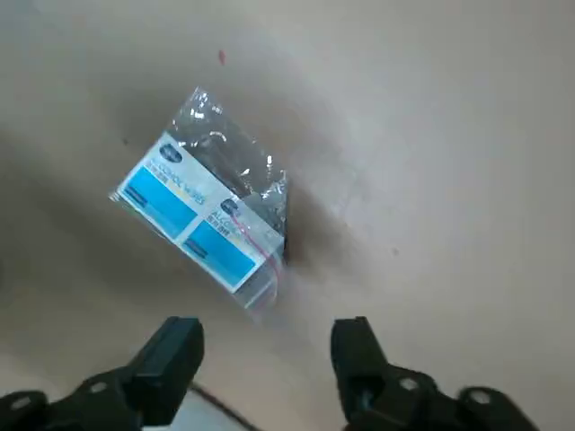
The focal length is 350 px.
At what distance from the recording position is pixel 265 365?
0.256 metres

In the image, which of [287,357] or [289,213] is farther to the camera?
[287,357]

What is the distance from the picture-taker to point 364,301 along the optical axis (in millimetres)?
248

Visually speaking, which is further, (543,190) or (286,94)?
(543,190)

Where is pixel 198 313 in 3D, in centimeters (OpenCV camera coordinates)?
(-6.5, 6.6, 24.3)

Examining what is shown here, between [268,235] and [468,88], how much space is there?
0.523 feet

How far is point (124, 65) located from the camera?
205 millimetres

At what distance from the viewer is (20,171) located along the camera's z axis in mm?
216

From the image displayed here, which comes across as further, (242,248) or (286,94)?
(242,248)

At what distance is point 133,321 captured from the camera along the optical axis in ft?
0.795

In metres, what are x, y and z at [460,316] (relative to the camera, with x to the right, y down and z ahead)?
(0.125, 0.072, 0.255)

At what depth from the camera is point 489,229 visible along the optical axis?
0.240 meters

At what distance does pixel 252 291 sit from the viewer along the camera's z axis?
242 mm

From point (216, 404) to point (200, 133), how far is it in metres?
0.195

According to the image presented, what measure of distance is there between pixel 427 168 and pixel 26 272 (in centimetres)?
27.6

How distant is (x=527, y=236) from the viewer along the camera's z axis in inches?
9.57

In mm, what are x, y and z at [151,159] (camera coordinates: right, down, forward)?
(-87, -37, 217)

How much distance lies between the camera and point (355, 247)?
23.8 centimetres

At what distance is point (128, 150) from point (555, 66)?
0.275 m

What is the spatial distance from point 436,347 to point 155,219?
0.730 feet

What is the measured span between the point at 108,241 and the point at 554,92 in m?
0.306
